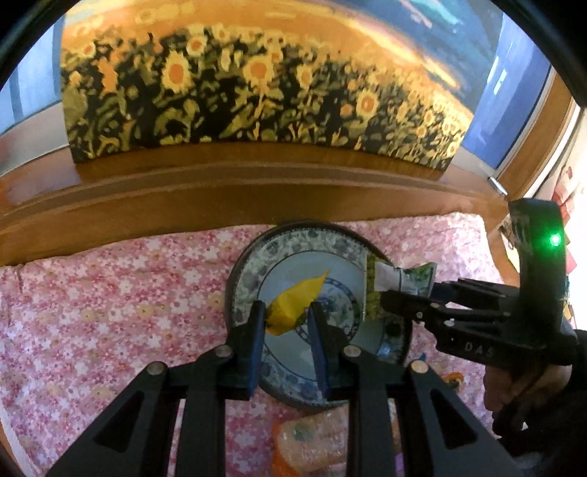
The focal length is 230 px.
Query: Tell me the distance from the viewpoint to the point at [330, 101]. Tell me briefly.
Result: It's about 16.8cm away.
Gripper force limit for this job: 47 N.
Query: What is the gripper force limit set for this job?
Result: The gripper force limit is 47 N.
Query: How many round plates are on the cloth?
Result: There is one round plate on the cloth.
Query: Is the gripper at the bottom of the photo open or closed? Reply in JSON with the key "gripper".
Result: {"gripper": "open"}
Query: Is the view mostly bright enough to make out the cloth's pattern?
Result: Yes, the light is good enough to see the cloth's floral pattern clearly.
